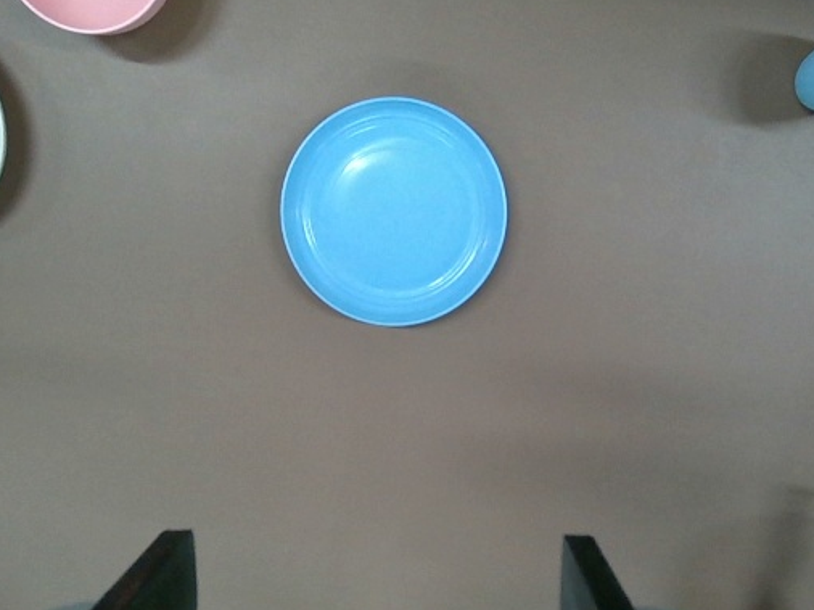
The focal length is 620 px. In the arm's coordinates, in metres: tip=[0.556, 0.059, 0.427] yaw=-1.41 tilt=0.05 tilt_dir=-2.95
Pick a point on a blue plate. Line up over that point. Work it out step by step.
Blue plate: at (394, 200)
Where the gripper would land: (408, 312)
Error right in the image ≈ -0.010 m
Error up in the image ≈ 0.101 m
Image right, in the arm's axes = (cos(yaw), sin(yaw)) = (cos(-1.41), sin(-1.41)) = (0.160, -0.987)
Image up, in the arm's axes = (-sin(yaw), cos(yaw)) = (0.987, 0.160)
Move = error right * image right + error up * image up = -0.010 * (0.160, -0.987) + 0.101 * (0.987, 0.160) = (0.098, 0.026) m
New position = tip + move = (0.556, 0.059) + (0.098, 0.026) = (0.654, 0.085) m
Distance to move = sqrt(0.098^2 + 0.026^2) = 0.101 m
Already lined up (within 0.02 m)? 0.101 >= 0.02, so no
